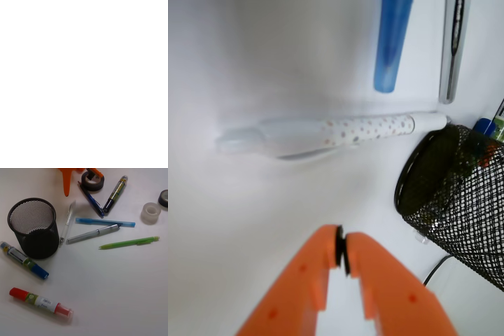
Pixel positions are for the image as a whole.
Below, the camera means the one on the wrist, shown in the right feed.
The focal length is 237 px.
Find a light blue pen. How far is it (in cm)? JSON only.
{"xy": [390, 42], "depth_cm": 9.5}
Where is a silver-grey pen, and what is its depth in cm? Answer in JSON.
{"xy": [453, 49], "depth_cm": 13.5}
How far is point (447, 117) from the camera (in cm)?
17.5
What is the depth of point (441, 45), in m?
0.13
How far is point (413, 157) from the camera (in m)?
0.17
